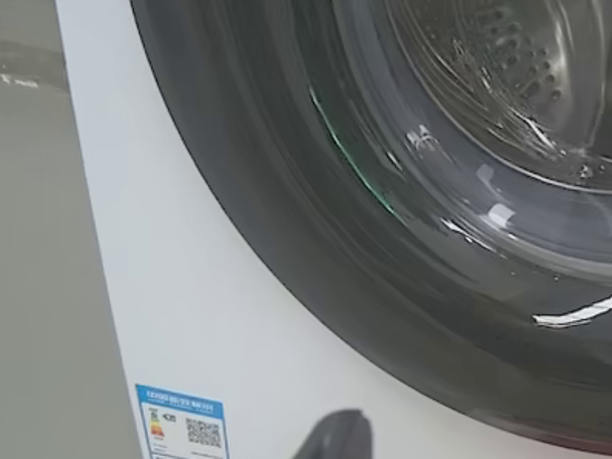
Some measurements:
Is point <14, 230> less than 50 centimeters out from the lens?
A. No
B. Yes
A.
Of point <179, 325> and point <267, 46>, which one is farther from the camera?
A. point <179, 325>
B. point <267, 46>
A.
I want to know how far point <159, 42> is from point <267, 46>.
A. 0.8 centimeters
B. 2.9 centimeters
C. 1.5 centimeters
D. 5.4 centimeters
D.
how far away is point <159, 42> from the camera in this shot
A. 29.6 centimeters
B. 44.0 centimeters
B.
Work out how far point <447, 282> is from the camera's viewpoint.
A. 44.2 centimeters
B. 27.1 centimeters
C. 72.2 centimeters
A.
